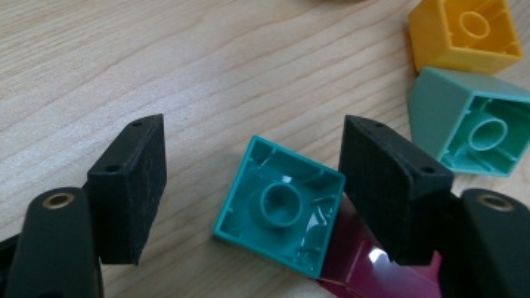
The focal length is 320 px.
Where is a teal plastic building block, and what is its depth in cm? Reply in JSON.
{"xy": [281, 205], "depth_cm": 8.7}
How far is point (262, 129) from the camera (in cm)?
12.6
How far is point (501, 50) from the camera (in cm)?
13.0
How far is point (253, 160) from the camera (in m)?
0.091
